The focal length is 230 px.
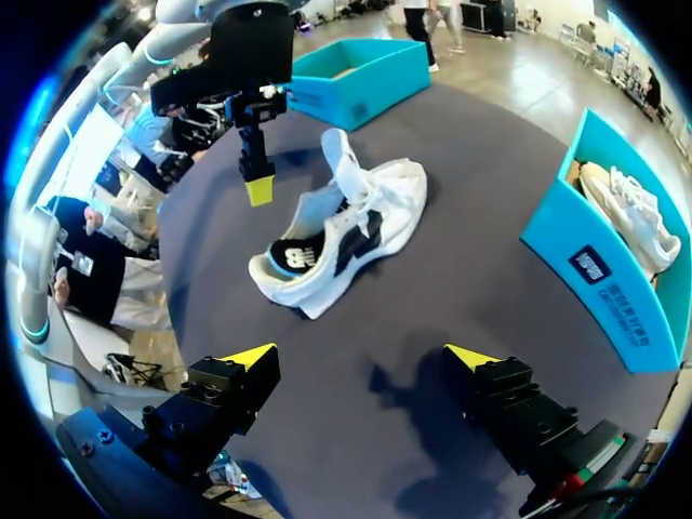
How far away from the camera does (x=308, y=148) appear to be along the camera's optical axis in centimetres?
47.2

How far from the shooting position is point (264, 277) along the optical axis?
241 millimetres

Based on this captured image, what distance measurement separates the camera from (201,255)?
0.450 metres

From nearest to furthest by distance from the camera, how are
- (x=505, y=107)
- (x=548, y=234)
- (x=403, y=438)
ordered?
(x=403, y=438) → (x=548, y=234) → (x=505, y=107)

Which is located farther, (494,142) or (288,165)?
(288,165)

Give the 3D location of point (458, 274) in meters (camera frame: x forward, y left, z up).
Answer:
(0.295, -0.135, -0.011)

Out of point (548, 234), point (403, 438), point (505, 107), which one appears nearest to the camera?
point (403, 438)

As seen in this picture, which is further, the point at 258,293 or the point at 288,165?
the point at 288,165

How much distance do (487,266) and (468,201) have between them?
11.2cm

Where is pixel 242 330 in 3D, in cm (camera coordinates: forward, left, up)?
(35.1, 20.9, -11.4)

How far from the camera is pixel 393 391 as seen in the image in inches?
10.39

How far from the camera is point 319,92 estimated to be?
38.6 cm

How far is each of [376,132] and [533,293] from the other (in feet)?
1.416

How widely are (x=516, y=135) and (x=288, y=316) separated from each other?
579 mm

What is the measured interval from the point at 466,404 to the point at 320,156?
495 mm

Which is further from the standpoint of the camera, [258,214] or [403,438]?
[258,214]

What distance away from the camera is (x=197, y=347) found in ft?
1.203

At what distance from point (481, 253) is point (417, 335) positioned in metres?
0.148

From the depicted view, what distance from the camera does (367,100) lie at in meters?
0.406

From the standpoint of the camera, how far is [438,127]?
0.401 meters

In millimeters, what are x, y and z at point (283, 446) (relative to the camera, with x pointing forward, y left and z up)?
(263, 124, -288)

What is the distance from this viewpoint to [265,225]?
418 mm

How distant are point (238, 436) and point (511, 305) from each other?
1.643 feet
